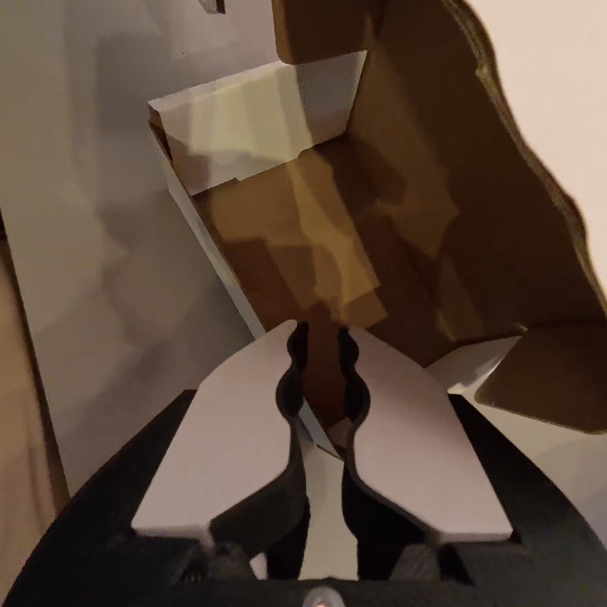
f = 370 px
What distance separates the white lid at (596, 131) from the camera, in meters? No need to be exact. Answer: The camera is 0.06 m from the white lid at (596, 131).
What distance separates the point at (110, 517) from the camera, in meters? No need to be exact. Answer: The camera is 0.06 m from the point at (110, 517).
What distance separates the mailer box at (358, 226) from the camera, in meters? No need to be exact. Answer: The camera is 0.22 m from the mailer box at (358, 226).
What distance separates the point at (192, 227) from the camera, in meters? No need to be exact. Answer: The camera is 0.19 m from the point at (192, 227).
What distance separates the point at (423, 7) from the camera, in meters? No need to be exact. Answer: The camera is 0.14 m from the point at (423, 7).
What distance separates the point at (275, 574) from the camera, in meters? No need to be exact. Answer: The camera is 0.16 m from the point at (275, 574).
